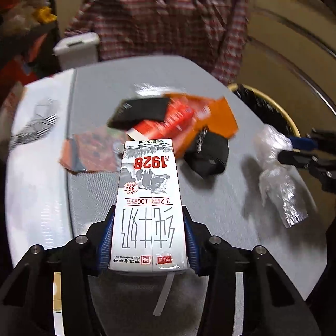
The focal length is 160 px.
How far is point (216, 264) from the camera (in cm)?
5.9
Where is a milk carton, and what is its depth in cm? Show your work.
Position in the image: (149, 197)
Opposite edges: (116, 204), (182, 206)
Span in the image = sqrt((182 - 116)^2 + (206 - 204)^2) = 66 px
Actual span ≈ 4.5 cm
Depth = focal length * actual span / span in the image = 160 * 4.5 / 66 = 10.9 cm
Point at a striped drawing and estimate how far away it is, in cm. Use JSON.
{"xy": [36, 125], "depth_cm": 22.0}
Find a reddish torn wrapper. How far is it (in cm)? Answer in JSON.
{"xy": [89, 153], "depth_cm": 20.0}
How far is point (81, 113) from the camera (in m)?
0.242
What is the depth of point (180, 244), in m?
0.084
